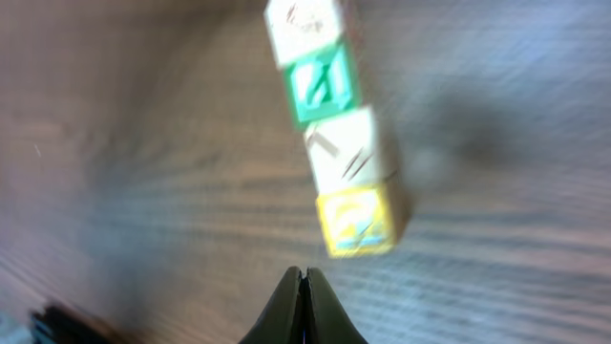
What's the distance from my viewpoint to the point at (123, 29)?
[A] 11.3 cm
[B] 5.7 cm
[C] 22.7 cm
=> [C]
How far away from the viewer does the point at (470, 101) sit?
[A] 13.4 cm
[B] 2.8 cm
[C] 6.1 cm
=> [A]
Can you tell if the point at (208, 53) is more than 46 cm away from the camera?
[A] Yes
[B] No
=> [B]
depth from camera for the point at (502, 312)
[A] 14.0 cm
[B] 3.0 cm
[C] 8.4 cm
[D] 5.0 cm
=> [A]
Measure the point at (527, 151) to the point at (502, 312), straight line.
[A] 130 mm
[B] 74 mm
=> [B]
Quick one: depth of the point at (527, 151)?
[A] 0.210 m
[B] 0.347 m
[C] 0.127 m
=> [C]
